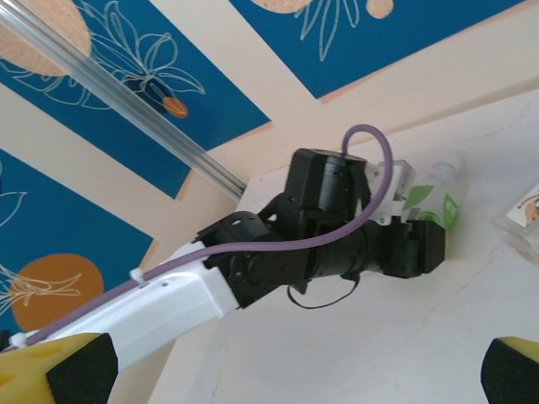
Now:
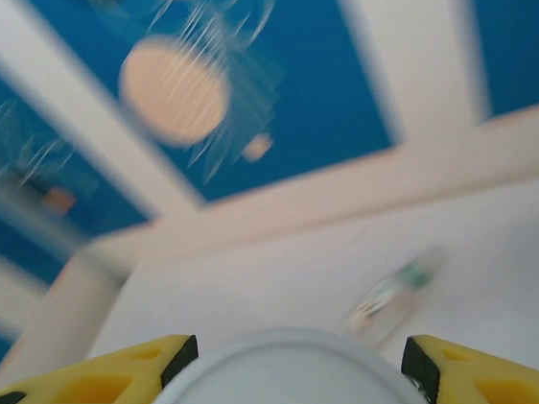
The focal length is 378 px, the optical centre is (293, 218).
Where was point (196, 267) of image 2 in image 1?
hidden
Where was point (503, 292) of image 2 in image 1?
out of view
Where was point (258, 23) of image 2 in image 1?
out of view
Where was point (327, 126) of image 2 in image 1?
out of view
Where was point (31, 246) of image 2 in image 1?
[156, 155]
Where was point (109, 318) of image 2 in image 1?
hidden
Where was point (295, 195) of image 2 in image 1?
[429, 69]
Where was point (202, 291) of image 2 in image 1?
hidden
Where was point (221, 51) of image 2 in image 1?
out of view
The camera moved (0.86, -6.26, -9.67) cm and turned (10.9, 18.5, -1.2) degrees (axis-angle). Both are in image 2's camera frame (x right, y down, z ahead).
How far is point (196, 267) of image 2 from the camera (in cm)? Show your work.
Match in image 1: hidden, so can't triangulate
Estimated depth ≈ 87.8 cm
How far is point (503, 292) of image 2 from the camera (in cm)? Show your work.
Match in image 1: out of view, so can't triangulate
Estimated depth ≈ 51.3 cm
